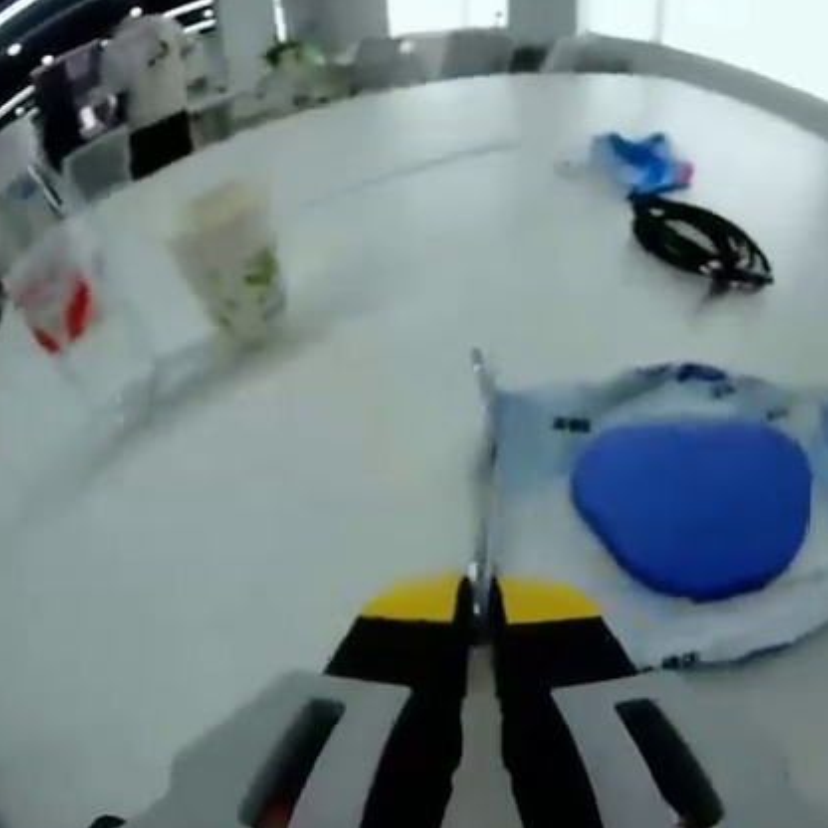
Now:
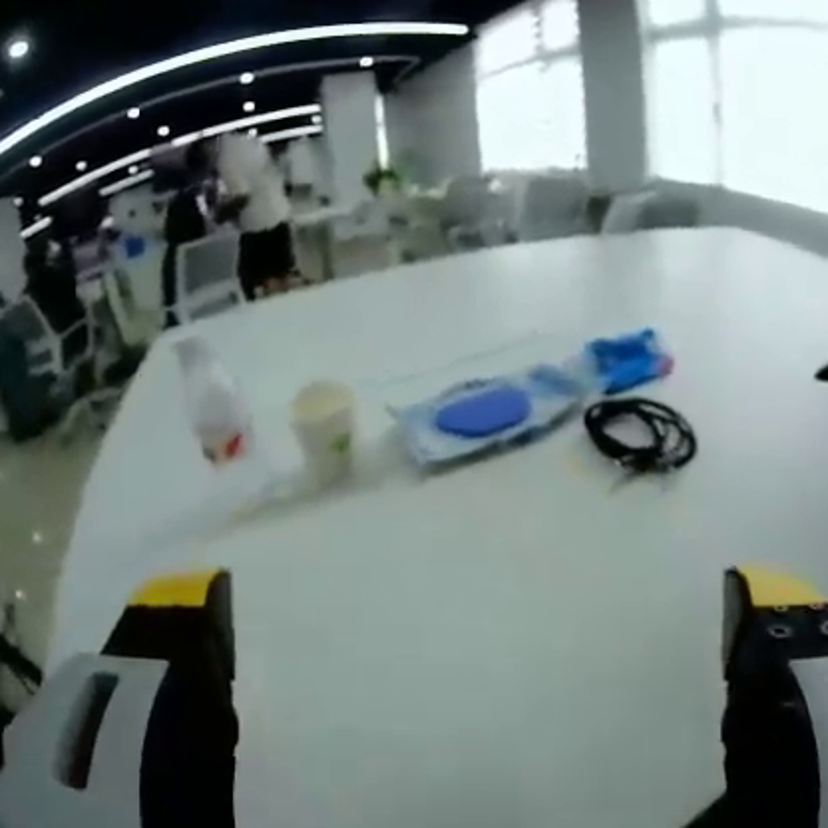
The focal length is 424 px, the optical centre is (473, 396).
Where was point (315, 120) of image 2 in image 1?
[207, 14]
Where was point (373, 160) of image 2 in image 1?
[272, 37]
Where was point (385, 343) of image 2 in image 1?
[306, 168]
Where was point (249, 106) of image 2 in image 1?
[136, 12]
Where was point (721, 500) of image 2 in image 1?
[818, 330]
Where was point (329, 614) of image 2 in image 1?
[291, 608]
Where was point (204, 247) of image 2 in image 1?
[90, 152]
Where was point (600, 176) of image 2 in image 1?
[523, 32]
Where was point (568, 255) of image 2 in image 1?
[510, 85]
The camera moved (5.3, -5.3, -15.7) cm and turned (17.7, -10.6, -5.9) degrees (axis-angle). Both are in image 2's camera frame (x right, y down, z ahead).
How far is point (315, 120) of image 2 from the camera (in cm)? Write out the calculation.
Match in image 1: (207, 14)
Lens distortion: too large to triangulate
Depth by eye ≈ 499.5 cm
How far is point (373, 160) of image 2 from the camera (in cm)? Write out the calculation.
Match in image 1: (272, 37)
Lens distortion: too large to triangulate
Depth by eye ≈ 500.2 cm
